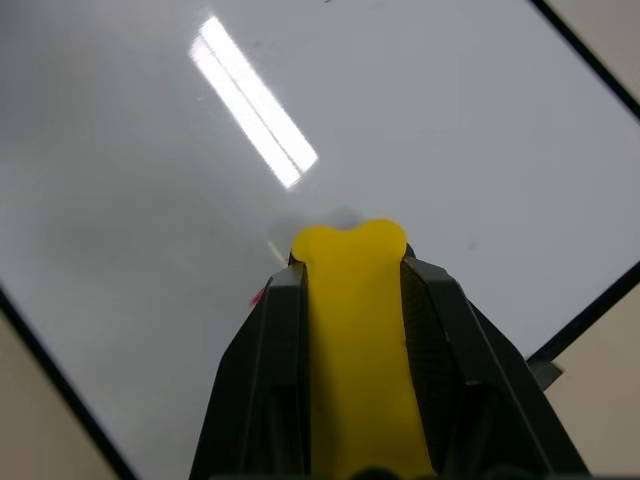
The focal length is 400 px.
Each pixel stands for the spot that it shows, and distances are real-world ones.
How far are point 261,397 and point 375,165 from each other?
0.089 metres

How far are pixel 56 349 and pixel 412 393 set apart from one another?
3.75 inches

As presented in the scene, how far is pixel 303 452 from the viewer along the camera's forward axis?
6.8 centimetres

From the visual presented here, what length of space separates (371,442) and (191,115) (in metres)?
0.107

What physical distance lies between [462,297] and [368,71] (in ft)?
0.295

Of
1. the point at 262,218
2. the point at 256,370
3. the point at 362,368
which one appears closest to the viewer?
the point at 256,370

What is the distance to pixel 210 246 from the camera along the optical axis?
121 mm

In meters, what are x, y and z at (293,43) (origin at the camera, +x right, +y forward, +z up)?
(-0.007, 0.132, 0.066)

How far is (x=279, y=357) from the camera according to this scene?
66 millimetres

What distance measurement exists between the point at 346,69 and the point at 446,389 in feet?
0.349

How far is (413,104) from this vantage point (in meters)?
0.133

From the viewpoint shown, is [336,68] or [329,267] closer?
[329,267]

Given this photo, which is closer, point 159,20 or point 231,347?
point 231,347

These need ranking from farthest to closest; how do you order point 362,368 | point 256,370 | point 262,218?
point 262,218 → point 362,368 → point 256,370

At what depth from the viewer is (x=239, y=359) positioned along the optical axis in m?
0.067

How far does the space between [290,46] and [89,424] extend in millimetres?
129

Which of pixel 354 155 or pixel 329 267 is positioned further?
pixel 354 155

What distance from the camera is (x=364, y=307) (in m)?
0.092

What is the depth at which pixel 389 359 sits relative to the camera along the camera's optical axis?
3.47 inches

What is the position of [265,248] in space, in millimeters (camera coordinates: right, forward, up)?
(-15, 123, -3)

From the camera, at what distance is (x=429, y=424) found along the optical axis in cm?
7.3

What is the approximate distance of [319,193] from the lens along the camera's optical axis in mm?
127

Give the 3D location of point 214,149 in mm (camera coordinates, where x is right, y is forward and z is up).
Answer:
(-32, 126, 29)
